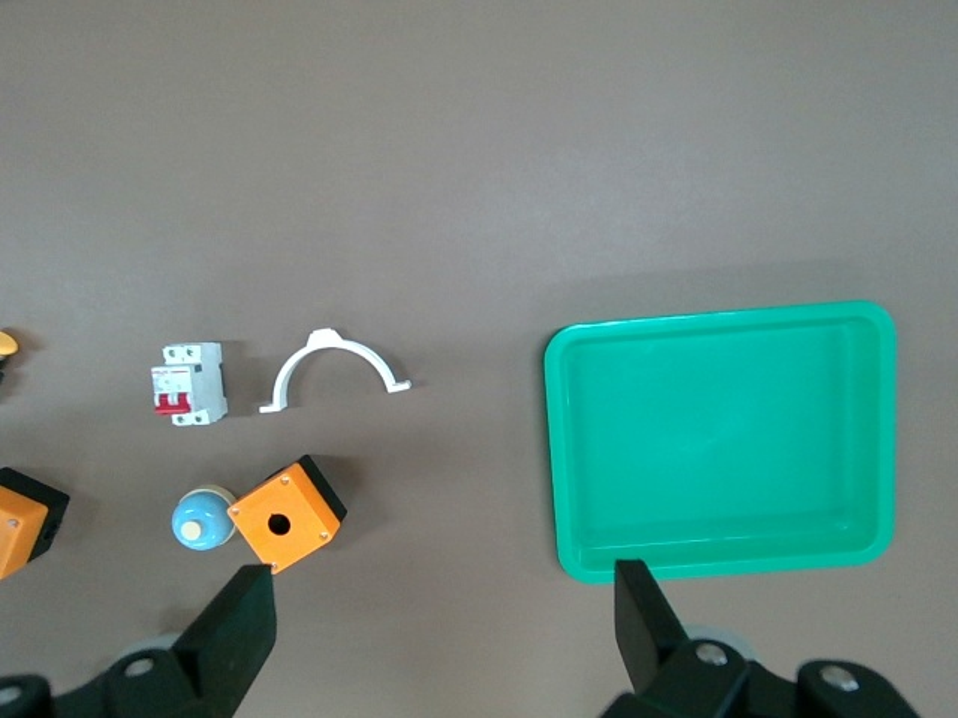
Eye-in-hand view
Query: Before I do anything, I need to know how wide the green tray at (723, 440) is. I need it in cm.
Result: 32.9 centimetres.
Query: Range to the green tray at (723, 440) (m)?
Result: 0.587 metres.
